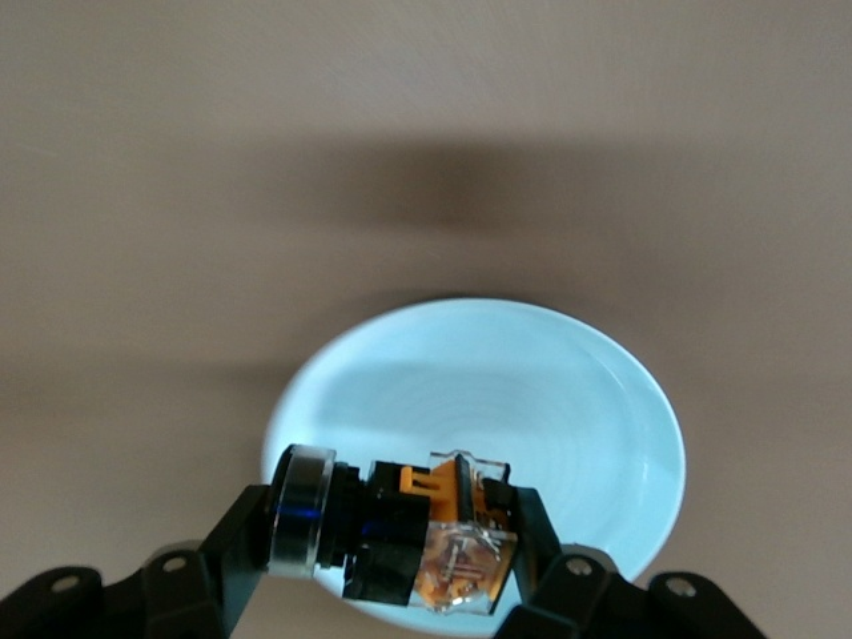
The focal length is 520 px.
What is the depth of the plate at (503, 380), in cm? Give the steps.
Actual size ~ 17.5 cm
Edge pixels: (304, 366), (684, 470)
Size in pixels = sqrt((684 - 304)**2 + (470 - 366)**2) = 394 px
Distance from the camera = focal length * actual size / size in pixels = 520 * 17.5 / 394 = 23.1 cm
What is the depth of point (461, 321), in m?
0.22
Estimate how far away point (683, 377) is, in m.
0.23
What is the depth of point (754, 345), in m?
0.22
